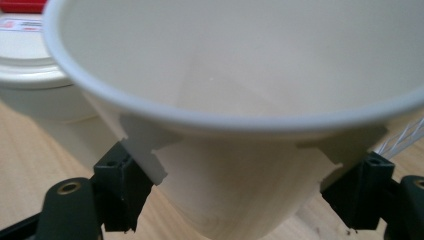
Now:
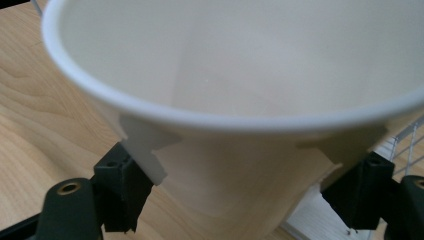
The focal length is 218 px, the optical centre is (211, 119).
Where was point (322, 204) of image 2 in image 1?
hidden
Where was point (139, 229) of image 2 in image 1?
hidden
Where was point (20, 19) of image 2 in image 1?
out of view
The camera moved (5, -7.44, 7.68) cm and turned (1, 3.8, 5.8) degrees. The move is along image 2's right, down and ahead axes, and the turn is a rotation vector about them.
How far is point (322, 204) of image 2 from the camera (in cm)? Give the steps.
Match in image 1: hidden, so can't triangulate
Depth by eye ≈ 17.9 cm
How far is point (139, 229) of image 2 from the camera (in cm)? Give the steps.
Match in image 1: hidden, so can't triangulate
Depth by eye ≈ 17.6 cm
